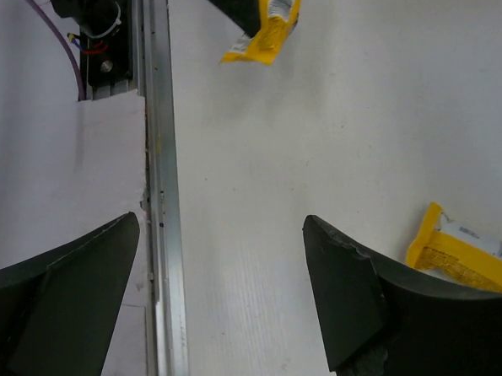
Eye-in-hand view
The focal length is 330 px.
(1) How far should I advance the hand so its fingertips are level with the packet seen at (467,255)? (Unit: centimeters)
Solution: approx. 5 centimeters
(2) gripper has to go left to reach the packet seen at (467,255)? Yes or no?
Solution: no
